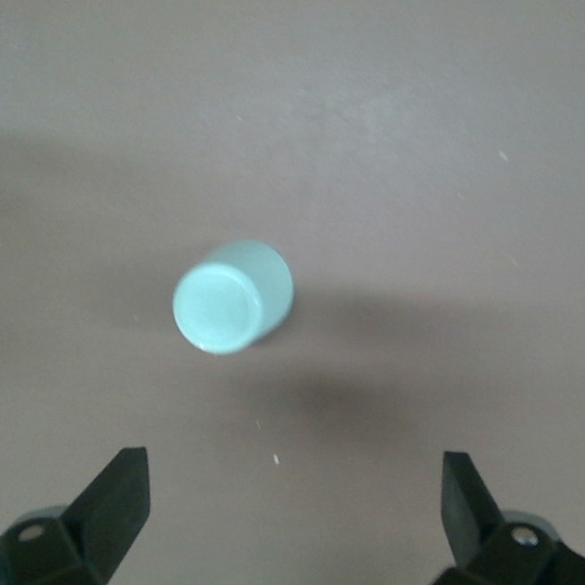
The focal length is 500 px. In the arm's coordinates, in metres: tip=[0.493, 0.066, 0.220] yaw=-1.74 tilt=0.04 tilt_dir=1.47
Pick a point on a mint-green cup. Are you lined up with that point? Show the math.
Mint-green cup: at (232, 297)
Spot straight below the gripper: (328, 323)
Offset right in the picture ≈ -0.054 m
Offset up in the picture ≈ 0.034 m
Picture right, in the arm's axes = (cos(yaw), sin(yaw)) = (cos(-1.74), sin(-1.74)) = (-0.168, -0.986)
Picture up, in the arm's axes = (-sin(yaw), cos(yaw)) = (0.986, -0.168)
Move = offset right × picture right + offset up × picture up = -0.054 × (-0.168, -0.986) + 0.034 × (0.986, -0.168) = (0.043, 0.048) m
Target = tip + move = (0.493, 0.066) + (0.043, 0.048) = (0.536, 0.114) m
Distance to move = √(0.043² + 0.048²) = 0.064 m
Lined up (within 0.02 m)? 0.064 ≥ 0.02, so no
